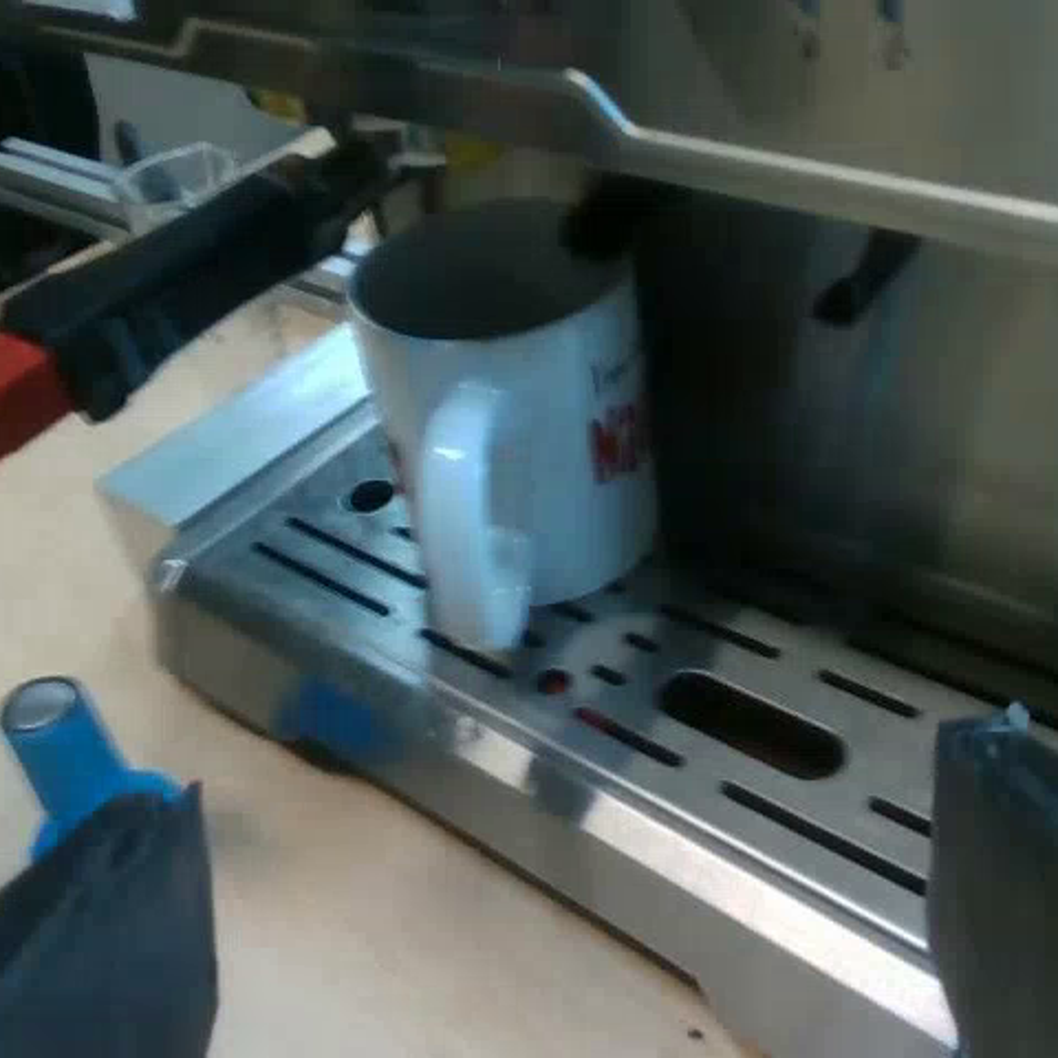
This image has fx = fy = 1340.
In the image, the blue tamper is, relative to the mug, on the left.
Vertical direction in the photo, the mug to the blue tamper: down.
